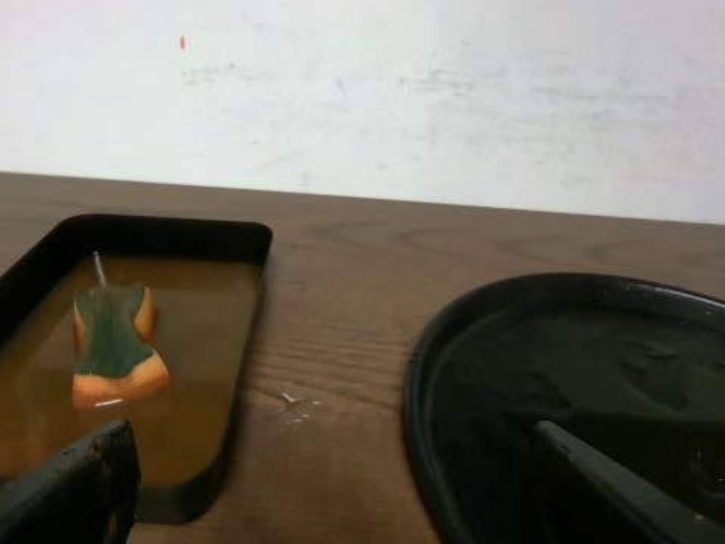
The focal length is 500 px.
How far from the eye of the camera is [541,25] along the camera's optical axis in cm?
51.6

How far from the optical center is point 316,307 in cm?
41.0

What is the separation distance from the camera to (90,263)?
16.90 inches

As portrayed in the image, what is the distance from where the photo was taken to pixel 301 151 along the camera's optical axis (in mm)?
587

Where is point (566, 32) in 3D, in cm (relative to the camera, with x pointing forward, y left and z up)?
(52.1, -20.9, 24.8)

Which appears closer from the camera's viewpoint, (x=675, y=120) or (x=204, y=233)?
(x=204, y=233)

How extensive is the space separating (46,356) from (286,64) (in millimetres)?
379

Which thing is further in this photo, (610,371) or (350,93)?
(350,93)

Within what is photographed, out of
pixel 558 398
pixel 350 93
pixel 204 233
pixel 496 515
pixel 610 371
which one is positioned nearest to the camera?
pixel 496 515

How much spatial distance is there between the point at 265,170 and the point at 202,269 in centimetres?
20.4

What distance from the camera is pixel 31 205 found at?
526 mm

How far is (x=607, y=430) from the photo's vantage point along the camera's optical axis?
31.8 cm

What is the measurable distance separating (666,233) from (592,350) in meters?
0.298

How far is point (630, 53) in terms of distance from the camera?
53.4cm

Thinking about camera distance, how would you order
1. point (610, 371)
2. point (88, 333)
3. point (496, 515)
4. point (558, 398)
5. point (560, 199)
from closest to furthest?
point (496, 515)
point (88, 333)
point (558, 398)
point (610, 371)
point (560, 199)

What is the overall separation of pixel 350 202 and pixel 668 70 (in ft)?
1.210

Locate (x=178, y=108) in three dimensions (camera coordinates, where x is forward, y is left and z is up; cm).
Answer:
(55.9, 21.4, 19.0)

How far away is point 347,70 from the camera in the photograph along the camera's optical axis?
53.8cm

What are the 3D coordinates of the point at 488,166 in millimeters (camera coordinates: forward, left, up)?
(598, -149, 126)

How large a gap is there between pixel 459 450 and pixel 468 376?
66 mm

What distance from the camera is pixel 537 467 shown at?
9.3cm

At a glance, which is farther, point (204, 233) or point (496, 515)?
point (204, 233)

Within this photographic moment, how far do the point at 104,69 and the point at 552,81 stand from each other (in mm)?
497
